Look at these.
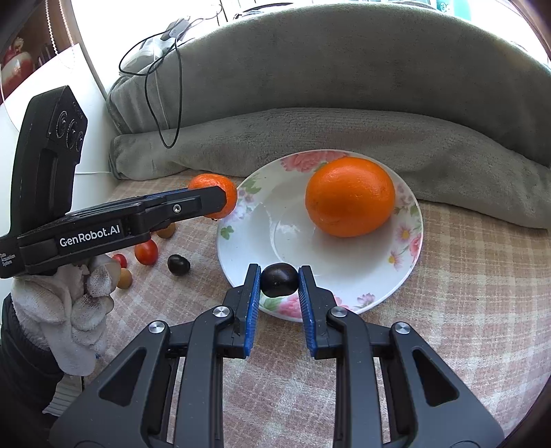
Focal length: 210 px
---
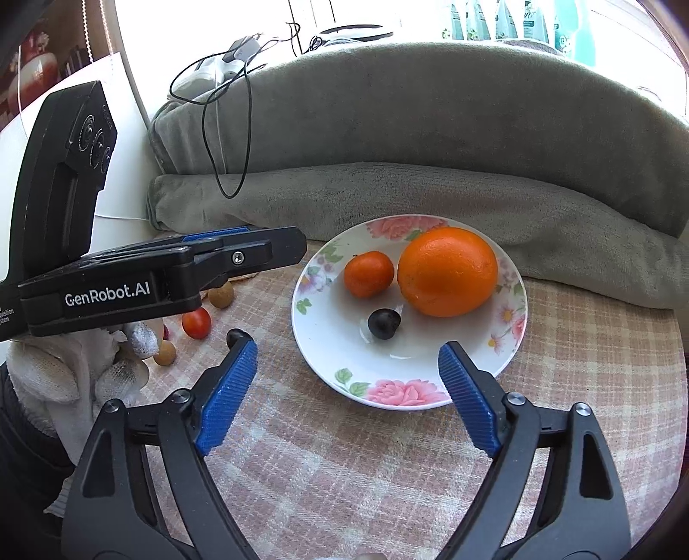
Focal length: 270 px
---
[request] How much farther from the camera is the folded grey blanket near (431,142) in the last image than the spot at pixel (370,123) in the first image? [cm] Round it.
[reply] 3 cm
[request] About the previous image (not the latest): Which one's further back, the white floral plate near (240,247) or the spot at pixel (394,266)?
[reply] The white floral plate near (240,247)
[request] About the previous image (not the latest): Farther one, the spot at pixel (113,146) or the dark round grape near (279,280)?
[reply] The spot at pixel (113,146)
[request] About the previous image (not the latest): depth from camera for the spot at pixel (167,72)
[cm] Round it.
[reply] About 24 cm
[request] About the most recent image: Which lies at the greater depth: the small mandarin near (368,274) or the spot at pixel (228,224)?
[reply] The spot at pixel (228,224)
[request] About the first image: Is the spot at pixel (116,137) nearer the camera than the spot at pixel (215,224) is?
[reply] No
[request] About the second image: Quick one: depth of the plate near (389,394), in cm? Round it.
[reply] About 14 cm
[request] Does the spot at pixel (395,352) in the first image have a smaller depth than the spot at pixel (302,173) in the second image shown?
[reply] Yes
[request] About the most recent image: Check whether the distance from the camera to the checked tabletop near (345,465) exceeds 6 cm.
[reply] Yes
